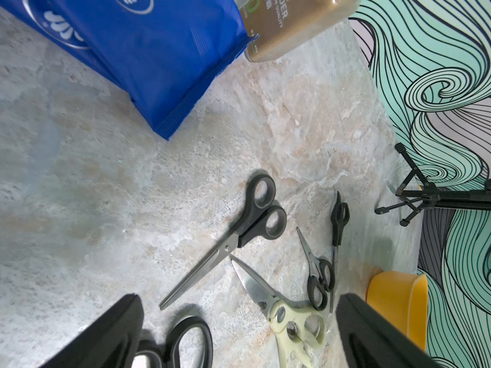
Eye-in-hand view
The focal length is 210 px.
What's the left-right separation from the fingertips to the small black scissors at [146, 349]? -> 6.1 cm left
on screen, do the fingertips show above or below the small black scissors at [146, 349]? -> above
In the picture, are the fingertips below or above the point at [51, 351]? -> above
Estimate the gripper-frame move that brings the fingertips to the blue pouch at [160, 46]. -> 4.5 cm left, 10.2 cm up, 7.8 cm forward
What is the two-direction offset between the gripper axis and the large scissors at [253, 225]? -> 1.2 cm right, 2.8 cm down
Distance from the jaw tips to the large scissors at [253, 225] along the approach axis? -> 9.4 cm
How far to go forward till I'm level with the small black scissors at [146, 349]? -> 1.3 cm
